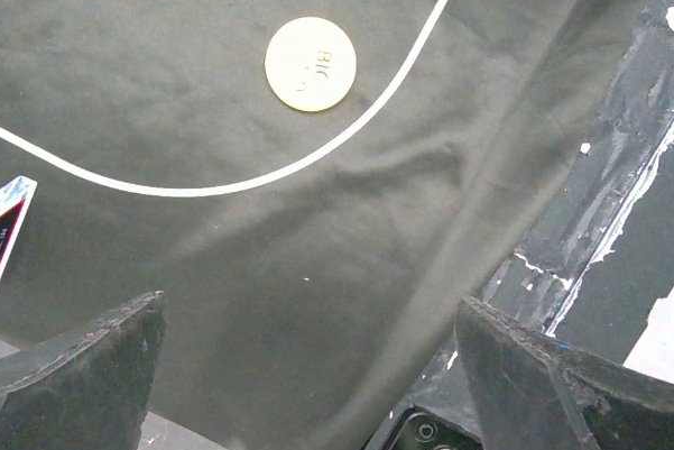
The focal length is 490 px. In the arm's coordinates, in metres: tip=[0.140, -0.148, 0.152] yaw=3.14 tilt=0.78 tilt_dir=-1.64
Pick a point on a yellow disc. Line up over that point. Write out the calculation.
Yellow disc: pixel (310, 54)
Spot straight below the gripper: (296, 253)
Gap right in the image ≈ 0.008 m
Gap up in the image ≈ 0.112 m
Image right, in the arm's axes = (cos(yaw), sin(yaw)) = (cos(3.14), sin(3.14)) = (-1.000, 0.002)
Image up, in the arm's axes = (-sin(yaw), cos(yaw)) = (-0.002, -1.000)
Move = gap right × image right + gap up × image up = 0.008 × (-1.000, 0.002) + 0.112 × (-0.002, -1.000) = (-0.008, -0.112) m
Target = tip + move = (0.140, -0.148) + (-0.008, -0.112) = (0.132, -0.260) m
Distance to move = √((-0.008)² + (-0.112)²) = 0.112 m
Already lined up (within 0.02 m)? 0.112 ≥ 0.02, so no
